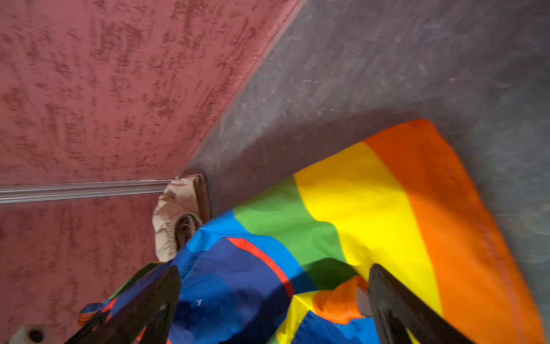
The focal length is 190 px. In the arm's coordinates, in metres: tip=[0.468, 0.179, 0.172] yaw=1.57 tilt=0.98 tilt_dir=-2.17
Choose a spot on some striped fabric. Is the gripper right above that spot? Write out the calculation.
Striped fabric: at (357, 208)
Going straight down, the gripper lands at: (362, 234)
Gap right in the image: about -0.001 m
Gap up in the image: about 0.020 m
Image right, in the arm's axes = (cos(yaw), sin(yaw)) = (cos(1.57), sin(1.57)) = (0.001, 1.000)
Image up, in the arm's axes = (-sin(yaw), cos(yaw)) = (-1.000, 0.001)
Move = gap right * image right + gap up * image up = -0.001 * (0.001, 1.000) + 0.020 * (-1.000, 0.001) = (-0.020, -0.001) m
Target = tip + move = (0.468, 0.179) + (-0.020, -0.001) = (0.448, 0.178) m
Distance to move = sqrt((-0.020)^2 + (-0.001)^2) = 0.02002 m
Lined up (within 0.02 m)? 0.02002 >= 0.02, so no
